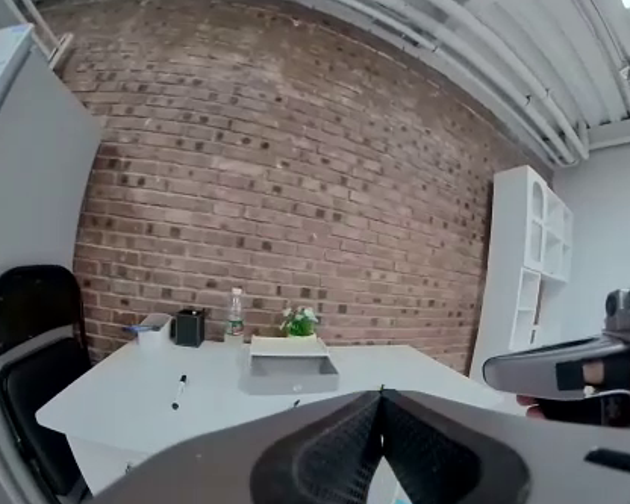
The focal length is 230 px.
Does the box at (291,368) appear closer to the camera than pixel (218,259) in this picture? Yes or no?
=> yes
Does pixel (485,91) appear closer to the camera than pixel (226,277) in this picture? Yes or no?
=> no
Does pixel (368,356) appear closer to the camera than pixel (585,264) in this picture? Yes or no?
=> yes
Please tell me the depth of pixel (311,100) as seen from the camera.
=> 1.024 metres
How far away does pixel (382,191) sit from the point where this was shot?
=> 1.093 metres
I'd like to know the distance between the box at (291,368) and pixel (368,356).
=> 0.363 metres
